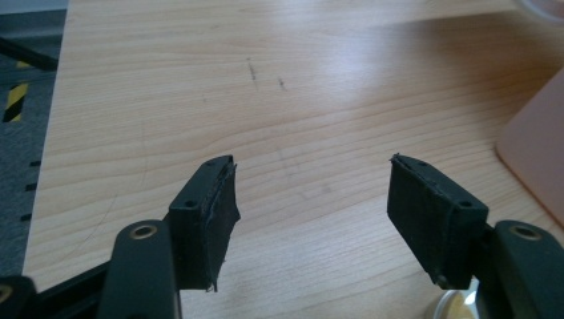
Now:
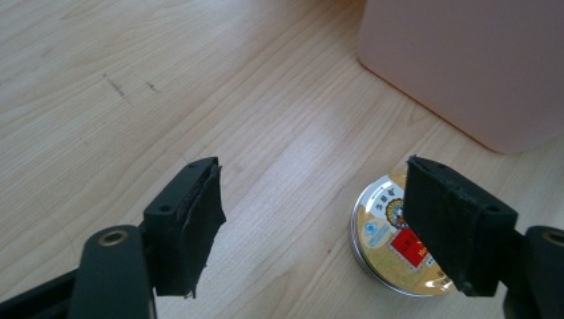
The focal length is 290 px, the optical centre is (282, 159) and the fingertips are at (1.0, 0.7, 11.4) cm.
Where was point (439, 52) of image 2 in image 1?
out of view
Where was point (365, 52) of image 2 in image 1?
[508, 142]
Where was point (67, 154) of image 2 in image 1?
[185, 101]
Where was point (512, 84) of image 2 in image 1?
out of view
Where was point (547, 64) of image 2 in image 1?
out of view
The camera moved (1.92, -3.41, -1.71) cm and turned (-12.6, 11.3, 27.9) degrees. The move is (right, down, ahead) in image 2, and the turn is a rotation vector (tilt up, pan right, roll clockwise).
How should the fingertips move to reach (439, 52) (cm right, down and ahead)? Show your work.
In image 1: out of view, so can't triangulate
Estimated depth ≈ 18.3 cm
Right of the camera ≈ 10.0 cm
Down from the camera ≈ -6.9 cm
Offset = (right, down, depth) − fingertips = (10.0, -6.9, 18.3) − (1.0, 0.7, 11.4) = (9.0, -7.6, 6.9) cm
Would the fingertips close on that exact spot? no
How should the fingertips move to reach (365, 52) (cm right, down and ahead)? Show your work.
In image 1: (508, 142)
Lens distortion: small
Without the rotation = (508, 142) rotated by (12.6, -11.3, -27.9) degrees = (396, -4)
Parallax in y = -4 − 52 = -56 px
Pixels from centre = -4 − 159 = -163 px
Depth = (focal length × move down − pixels from centre × move ahead) ÷ parallax = (290 × (-3.41) − (-163) × (-1.71)) ÷ (-56) = (-988.9 − 278.73) ÷ (-56) = -1267.63 ÷ (-56) = 22.6 cm
Right of the camera = (x − centre x) × depth ÷ focal length = (365 − 282) × 22.6 ÷ 290 = 6.5 cm
Down from the camera = (y − centre y) × depth ÷ focal length = (52 − 159) × 22.6 ÷ 290 = -8.3 cm
Offset = (right, down, depth) − fingertips = (6.5, -8.3, 22.6) − (1.0, 0.7, 11.4) = (5.5, -9.0, 11.2) cm
Would the fingertips close on that exact spot? no
